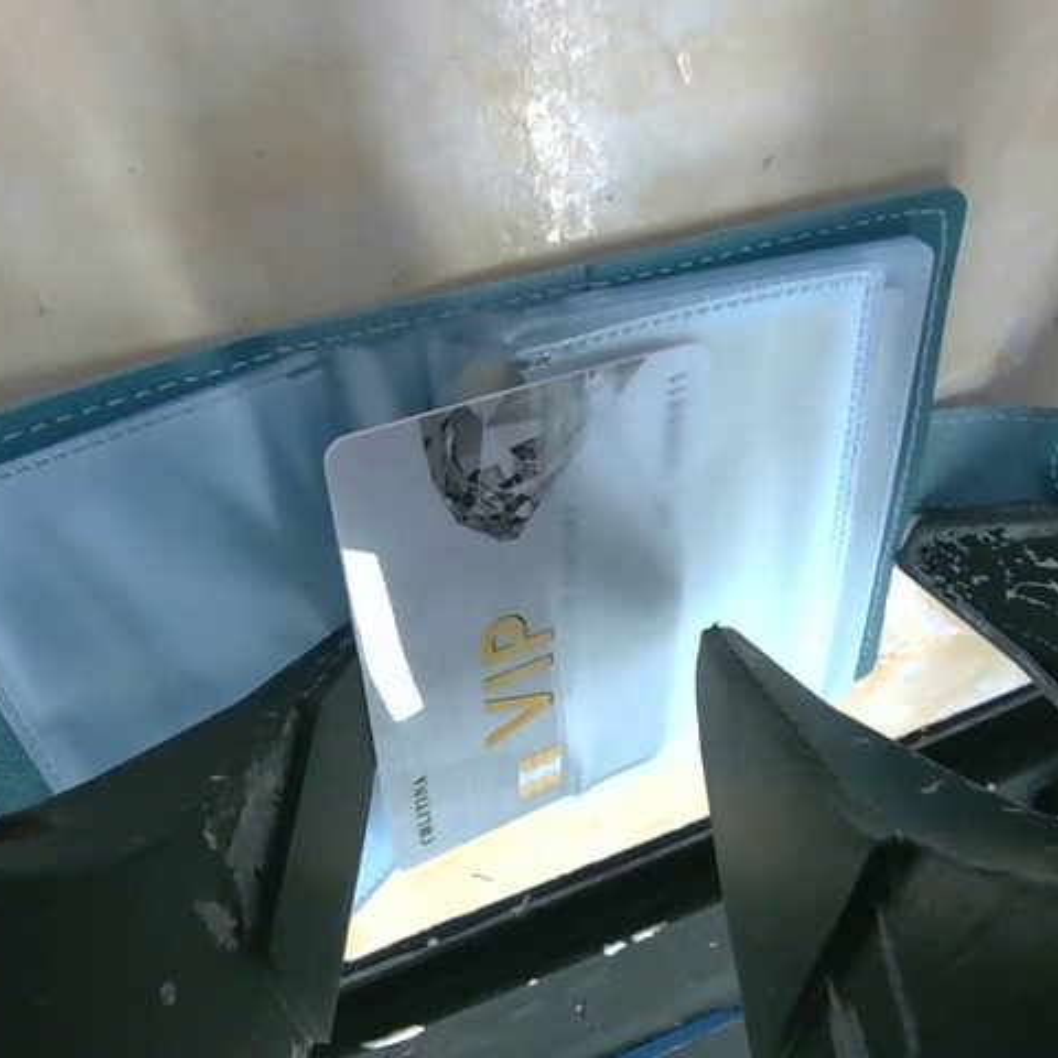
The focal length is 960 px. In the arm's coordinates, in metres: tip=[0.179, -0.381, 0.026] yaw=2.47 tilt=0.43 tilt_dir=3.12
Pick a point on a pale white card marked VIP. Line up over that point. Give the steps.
Pale white card marked VIP: pixel (508, 596)
Where the gripper would land: (531, 652)
Error right in the image ≈ -0.004 m
Error up in the image ≈ 0.015 m
Image right, in the arm's axes = (cos(yaw), sin(yaw)) = (cos(2.47), sin(2.47)) = (-0.783, 0.622)
Image up, in the arm's axes = (-sin(yaw), cos(yaw)) = (-0.622, -0.783)
Move = error right × image right + error up × image up = -0.004 × (-0.783, 0.622) + 0.015 × (-0.622, -0.783) = (-0.006, -0.014) m
Target = tip + move = (0.179, -0.381) + (-0.006, -0.014) = (0.173, -0.395) m
Distance to move = √((-0.006)² + (-0.014)²) = 0.015 m
Already lined up (within 0.02 m)? 0.015 < 0.02, so yes
